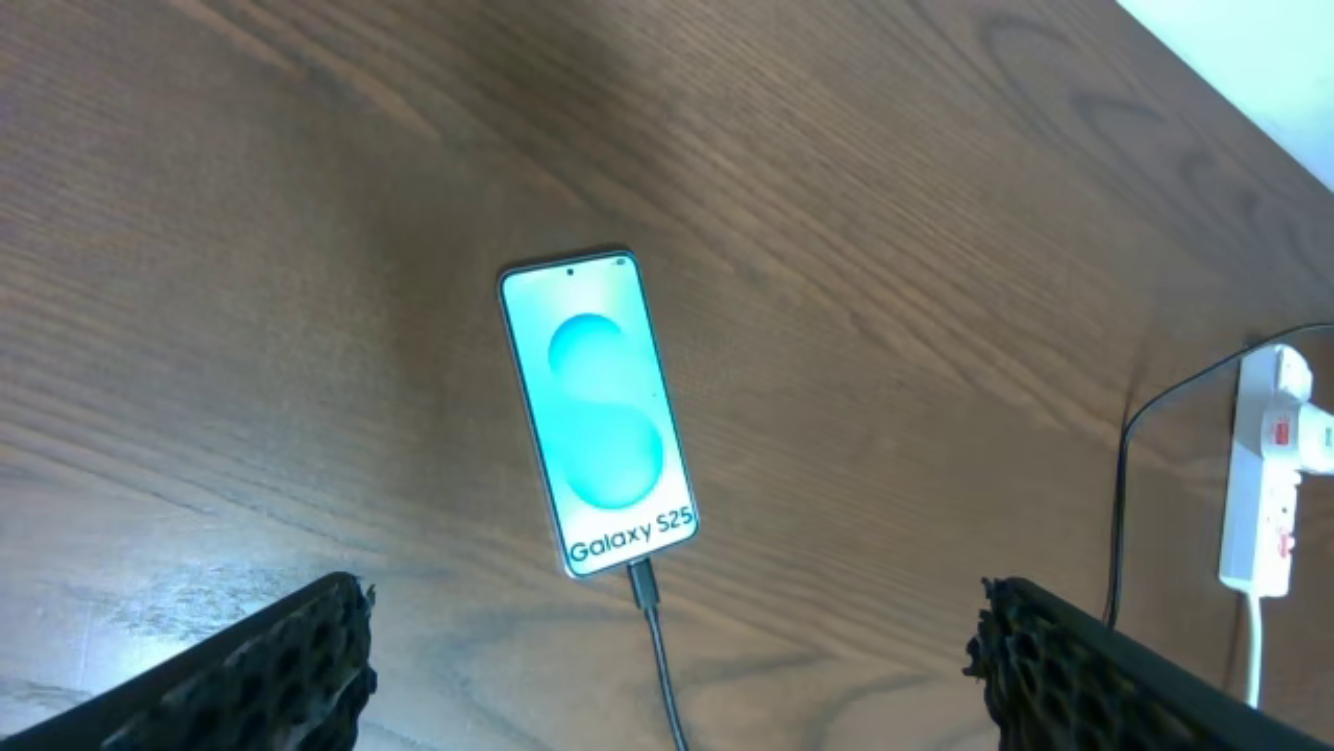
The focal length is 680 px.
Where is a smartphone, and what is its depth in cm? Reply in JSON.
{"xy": [572, 299], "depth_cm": 31.8}
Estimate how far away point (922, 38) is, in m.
0.44
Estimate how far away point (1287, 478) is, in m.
0.54
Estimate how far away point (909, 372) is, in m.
0.42
